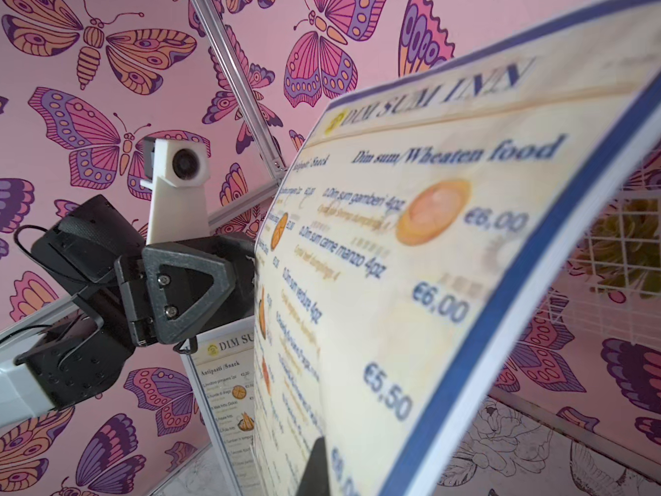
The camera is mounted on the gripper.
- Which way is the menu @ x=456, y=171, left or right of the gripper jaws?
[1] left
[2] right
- [2] right
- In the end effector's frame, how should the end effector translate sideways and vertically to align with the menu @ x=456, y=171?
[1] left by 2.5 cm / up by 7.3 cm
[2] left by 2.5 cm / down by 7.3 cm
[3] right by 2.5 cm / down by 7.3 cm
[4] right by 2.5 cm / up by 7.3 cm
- [4] right by 2.5 cm / up by 7.3 cm
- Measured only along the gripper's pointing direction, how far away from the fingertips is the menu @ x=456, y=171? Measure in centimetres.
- 1.0 cm
